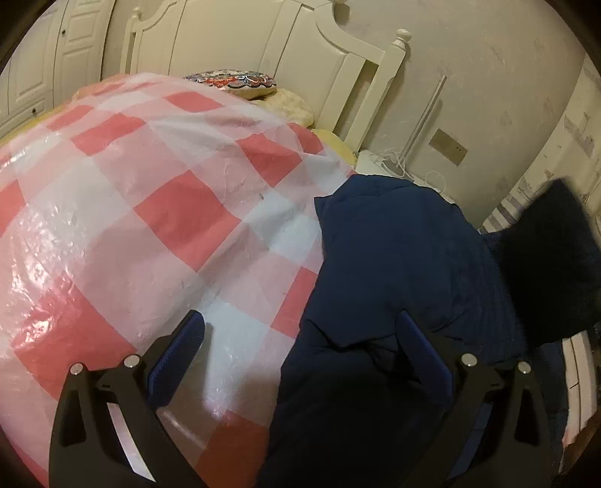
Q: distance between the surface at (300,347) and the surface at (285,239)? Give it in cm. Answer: It's about 9.0 cm.
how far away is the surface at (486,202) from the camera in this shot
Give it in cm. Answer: It's 84.2 cm away.
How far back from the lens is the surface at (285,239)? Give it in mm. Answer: Looks like 183 mm.
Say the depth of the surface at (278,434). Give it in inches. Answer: Approximately 3.3 in.
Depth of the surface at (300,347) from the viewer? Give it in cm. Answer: The surface at (300,347) sits about 11.6 cm away.
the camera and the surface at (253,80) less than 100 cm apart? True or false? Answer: True
